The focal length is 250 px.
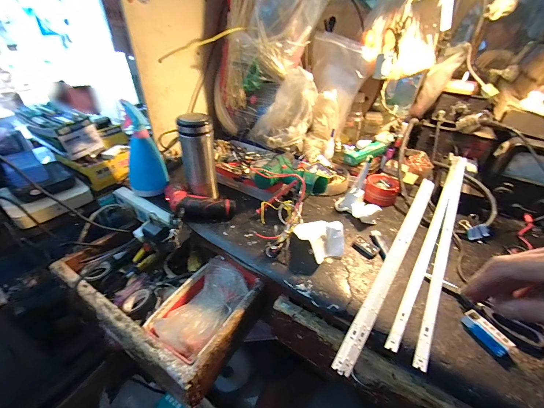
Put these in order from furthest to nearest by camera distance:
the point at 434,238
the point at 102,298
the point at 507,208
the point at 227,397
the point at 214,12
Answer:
1. the point at 227,397
2. the point at 214,12
3. the point at 507,208
4. the point at 434,238
5. the point at 102,298

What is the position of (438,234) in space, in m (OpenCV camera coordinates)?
(0.349, 0.063, 0.533)

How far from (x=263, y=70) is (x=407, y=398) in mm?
790

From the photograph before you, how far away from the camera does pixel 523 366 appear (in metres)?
0.360

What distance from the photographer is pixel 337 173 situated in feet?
2.300

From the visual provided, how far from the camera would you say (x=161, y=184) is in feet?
2.006

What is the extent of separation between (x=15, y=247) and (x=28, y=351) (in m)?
0.317

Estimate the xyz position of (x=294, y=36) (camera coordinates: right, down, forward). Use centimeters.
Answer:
(6.0, -44.5, 67.8)

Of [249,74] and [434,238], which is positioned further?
[249,74]

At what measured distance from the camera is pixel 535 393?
33.3cm

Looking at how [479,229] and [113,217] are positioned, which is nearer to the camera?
[479,229]

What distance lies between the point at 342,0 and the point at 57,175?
2.837 feet

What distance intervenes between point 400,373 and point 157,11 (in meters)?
0.851

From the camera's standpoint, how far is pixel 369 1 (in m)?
0.766

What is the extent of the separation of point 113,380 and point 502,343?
900 millimetres

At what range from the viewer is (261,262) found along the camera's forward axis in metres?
0.487

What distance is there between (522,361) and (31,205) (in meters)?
0.863

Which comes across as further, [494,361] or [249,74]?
[249,74]

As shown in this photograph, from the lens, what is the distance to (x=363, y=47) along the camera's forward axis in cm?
68.0

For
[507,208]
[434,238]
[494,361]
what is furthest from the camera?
[507,208]

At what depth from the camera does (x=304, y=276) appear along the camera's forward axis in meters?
0.458

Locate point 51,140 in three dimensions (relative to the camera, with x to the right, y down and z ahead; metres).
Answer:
(-0.481, -0.139, 0.555)

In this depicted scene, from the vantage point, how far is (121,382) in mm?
717
